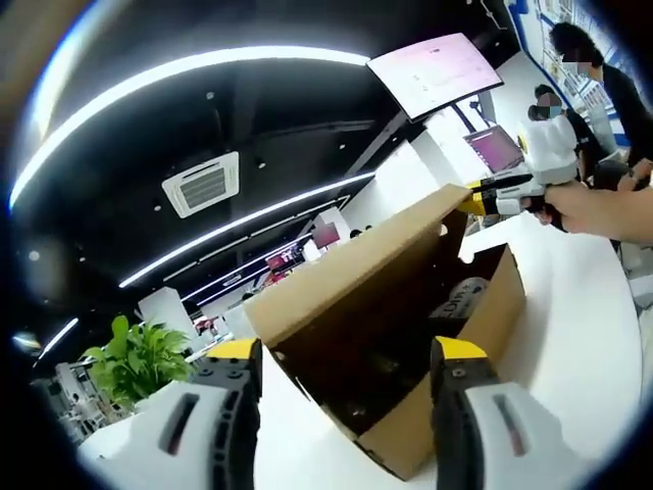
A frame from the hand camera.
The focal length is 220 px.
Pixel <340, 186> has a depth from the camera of 4.92 m.
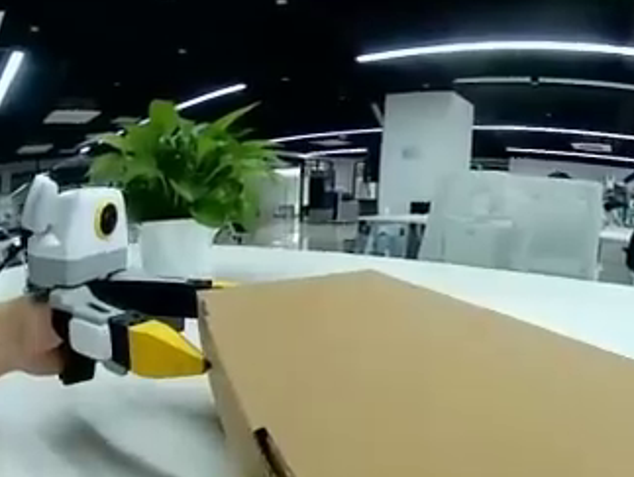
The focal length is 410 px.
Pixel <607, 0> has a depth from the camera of 2.18 m.
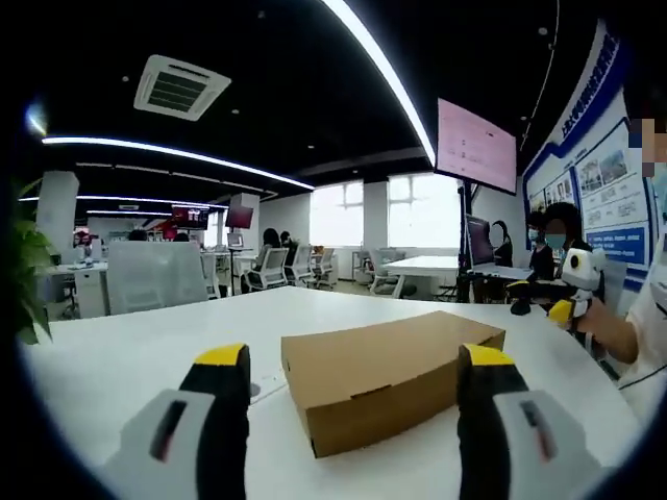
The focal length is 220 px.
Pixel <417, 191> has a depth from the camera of 4.82 m.
